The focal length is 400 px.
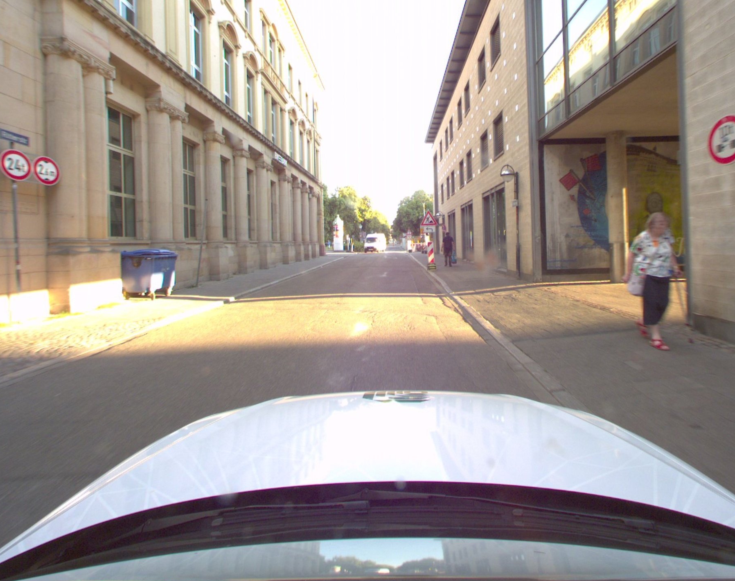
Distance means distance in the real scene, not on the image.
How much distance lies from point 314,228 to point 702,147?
3254cm

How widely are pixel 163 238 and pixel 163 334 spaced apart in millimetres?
6312

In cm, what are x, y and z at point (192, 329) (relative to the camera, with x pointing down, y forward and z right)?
(70, 802, -336)

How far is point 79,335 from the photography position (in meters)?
7.66

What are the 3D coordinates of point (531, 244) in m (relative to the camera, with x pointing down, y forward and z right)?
(-1.38, 11.58, 4.93)

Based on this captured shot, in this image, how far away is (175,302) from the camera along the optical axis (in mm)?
11089

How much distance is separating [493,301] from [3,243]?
10222 mm

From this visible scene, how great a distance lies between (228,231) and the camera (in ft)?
62.5

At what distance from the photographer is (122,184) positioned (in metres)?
12.5

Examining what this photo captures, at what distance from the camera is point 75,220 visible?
9140mm

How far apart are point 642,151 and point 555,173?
2.70 m

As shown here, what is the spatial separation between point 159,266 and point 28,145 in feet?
13.0

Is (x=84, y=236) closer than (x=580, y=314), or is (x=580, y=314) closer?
(x=580, y=314)

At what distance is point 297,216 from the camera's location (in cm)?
3005

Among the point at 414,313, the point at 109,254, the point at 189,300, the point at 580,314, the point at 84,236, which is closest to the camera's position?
the point at 580,314

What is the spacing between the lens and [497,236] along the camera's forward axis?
15.7 meters

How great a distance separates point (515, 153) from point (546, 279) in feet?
14.4

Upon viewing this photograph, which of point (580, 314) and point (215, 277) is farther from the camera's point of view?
point (215, 277)

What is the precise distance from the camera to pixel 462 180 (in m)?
23.4

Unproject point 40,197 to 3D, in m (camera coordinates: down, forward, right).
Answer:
(-2.03, 8.81, -7.04)

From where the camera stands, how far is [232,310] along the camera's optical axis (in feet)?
33.4

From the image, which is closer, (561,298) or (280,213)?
(561,298)

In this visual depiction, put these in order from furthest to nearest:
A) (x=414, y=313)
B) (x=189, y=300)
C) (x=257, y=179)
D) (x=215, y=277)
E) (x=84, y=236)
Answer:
(x=257, y=179) > (x=215, y=277) > (x=189, y=300) > (x=84, y=236) > (x=414, y=313)
